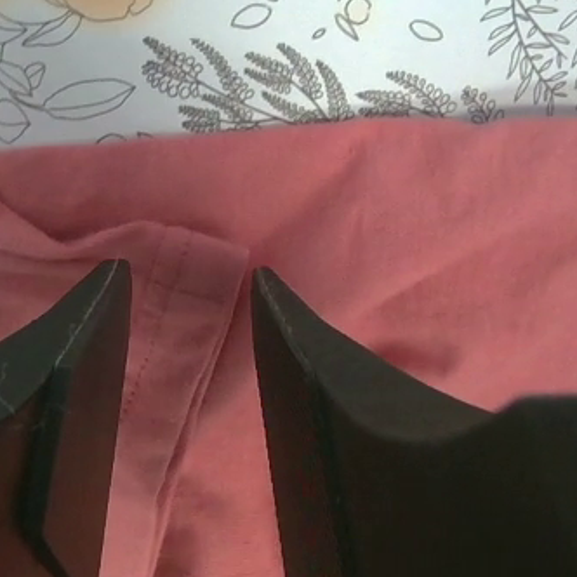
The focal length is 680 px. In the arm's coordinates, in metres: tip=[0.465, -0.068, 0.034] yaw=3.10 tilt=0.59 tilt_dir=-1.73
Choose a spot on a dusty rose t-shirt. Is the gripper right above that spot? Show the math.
Dusty rose t-shirt: pixel (508, 259)
Spot straight below the gripper: (182, 262)
Gap right in the picture: about 0.079 m
Gap up in the picture: about -0.003 m
Picture right, in the arm's axes = (cos(yaw), sin(yaw)) = (cos(3.10), sin(3.10)) = (-0.999, 0.042)
Picture up, in the arm's axes = (-sin(yaw), cos(yaw)) = (-0.042, -0.999)
Move = gap right * picture right + gap up * picture up = 0.079 * (-0.999, 0.042) + (-0.003) * (-0.042, -0.999) = (-0.079, 0.006) m
New position = tip + move = (0.465, -0.068) + (-0.079, 0.006) = (0.386, -0.062) m
Length of the move = sqrt((-0.079)^2 + 0.006^2) = 0.079 m
Lined up (within 0.02 m)? 0.079 >= 0.02, so no
